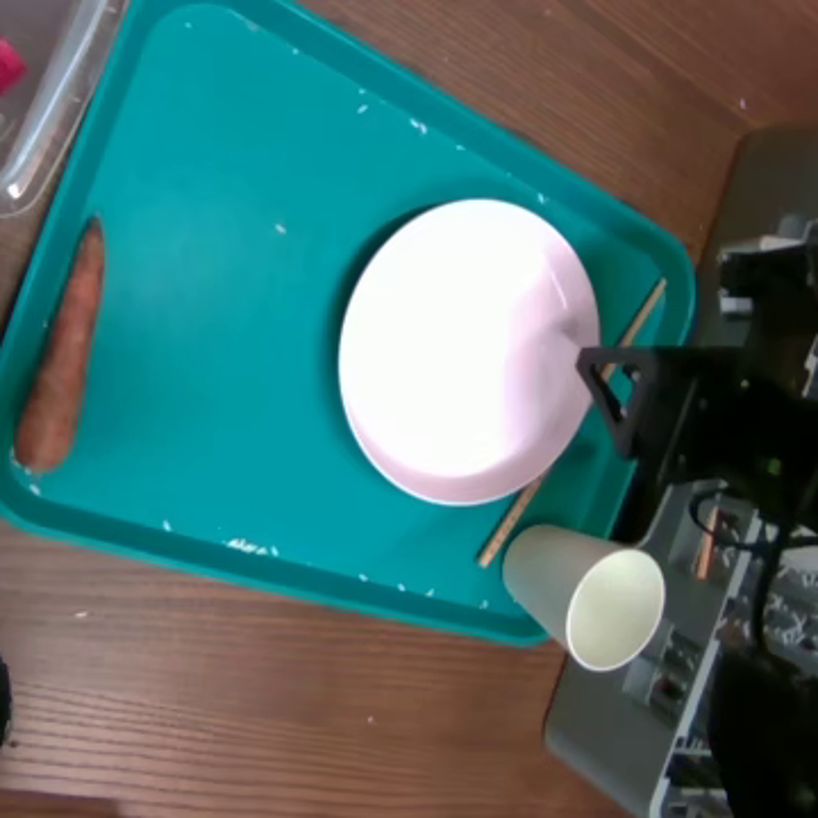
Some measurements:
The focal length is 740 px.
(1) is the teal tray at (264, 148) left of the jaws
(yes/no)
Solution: yes
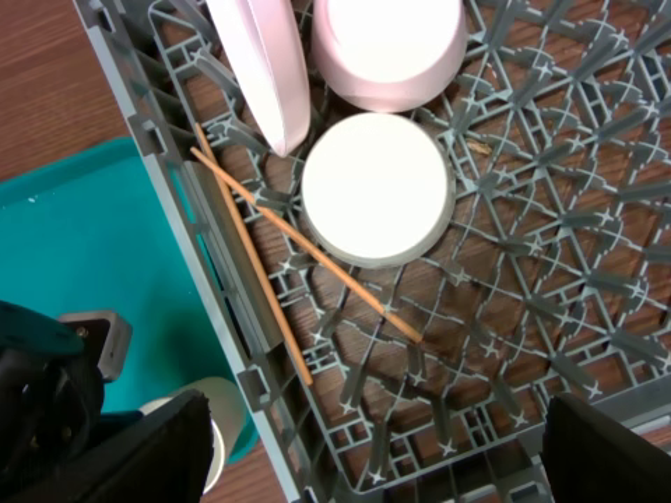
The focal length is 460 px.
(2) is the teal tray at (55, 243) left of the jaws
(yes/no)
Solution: yes
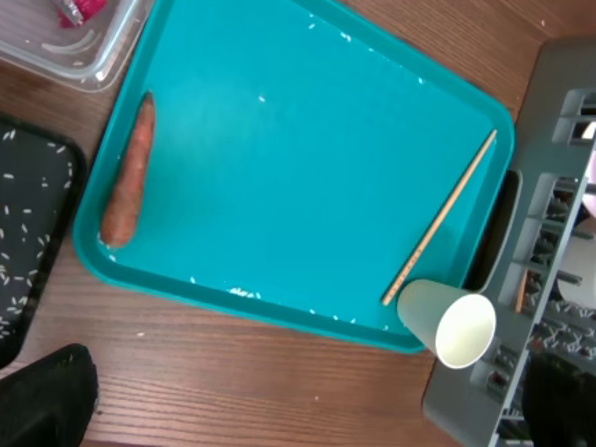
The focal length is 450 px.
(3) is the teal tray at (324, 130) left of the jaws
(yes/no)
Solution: no
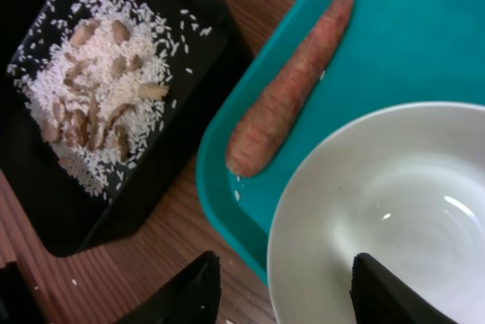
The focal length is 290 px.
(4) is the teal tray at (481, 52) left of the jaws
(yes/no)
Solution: no
